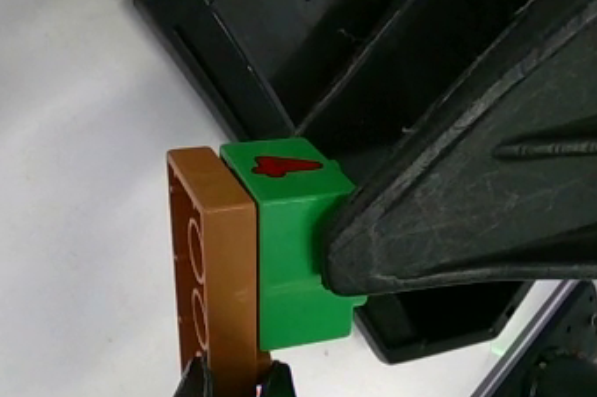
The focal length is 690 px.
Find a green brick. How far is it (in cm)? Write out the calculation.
Position in the image: (299, 311)
Opposite edges: (281, 141), (322, 340)
Apparent size = sqrt((322 - 281)^2 + (340 - 141)^2) = 203 px
True size: about 4.0 cm
Depth = focal length * true size / apparent size = 690 * 4.0 / 203 = 13.6 cm
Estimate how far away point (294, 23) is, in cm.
33.7
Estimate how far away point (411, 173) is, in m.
0.109
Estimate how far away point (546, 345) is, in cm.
55.1
